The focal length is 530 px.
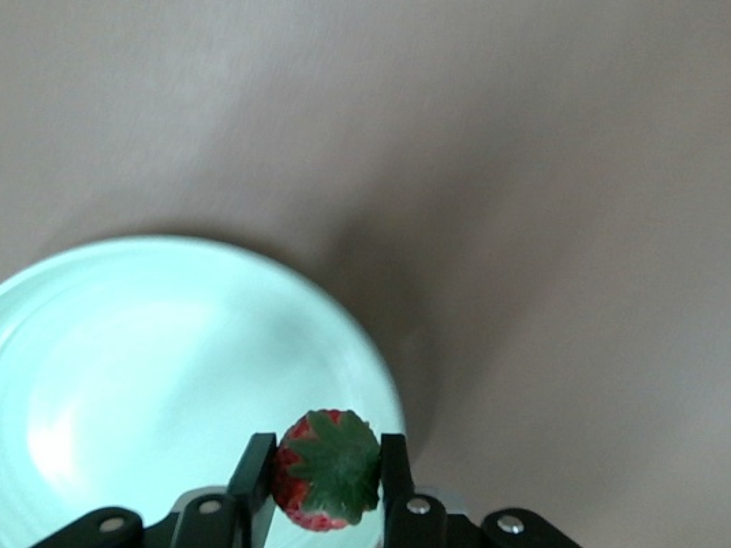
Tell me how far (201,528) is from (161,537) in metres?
0.01

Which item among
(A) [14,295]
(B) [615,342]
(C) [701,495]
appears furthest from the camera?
(C) [701,495]

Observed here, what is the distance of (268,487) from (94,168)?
144 mm

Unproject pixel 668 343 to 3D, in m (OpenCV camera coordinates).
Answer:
(0.148, 0.034, 0.259)

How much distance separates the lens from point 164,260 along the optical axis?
207 millimetres

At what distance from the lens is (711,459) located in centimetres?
28.0

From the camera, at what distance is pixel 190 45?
0.662 ft

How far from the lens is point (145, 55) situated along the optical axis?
0.20m

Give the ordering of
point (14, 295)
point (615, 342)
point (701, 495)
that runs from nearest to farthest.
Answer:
point (14, 295) < point (615, 342) < point (701, 495)

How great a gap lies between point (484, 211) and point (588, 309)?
71mm

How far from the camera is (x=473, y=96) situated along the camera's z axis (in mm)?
218

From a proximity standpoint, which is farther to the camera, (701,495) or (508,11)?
(701,495)

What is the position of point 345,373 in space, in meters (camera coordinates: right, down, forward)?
(-0.009, 0.043, 0.230)

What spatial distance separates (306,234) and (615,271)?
14.3cm

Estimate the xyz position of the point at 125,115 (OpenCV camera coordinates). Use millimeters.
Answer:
(-95, -63, 206)

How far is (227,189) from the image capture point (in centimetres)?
21.7

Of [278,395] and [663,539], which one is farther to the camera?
[663,539]

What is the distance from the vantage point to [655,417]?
269mm

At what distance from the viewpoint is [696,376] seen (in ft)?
0.87

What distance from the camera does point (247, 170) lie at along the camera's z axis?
0.709 feet

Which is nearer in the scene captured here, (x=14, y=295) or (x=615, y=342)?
(x=14, y=295)

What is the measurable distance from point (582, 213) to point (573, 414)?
100 millimetres

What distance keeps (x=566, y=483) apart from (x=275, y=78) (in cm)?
24.1
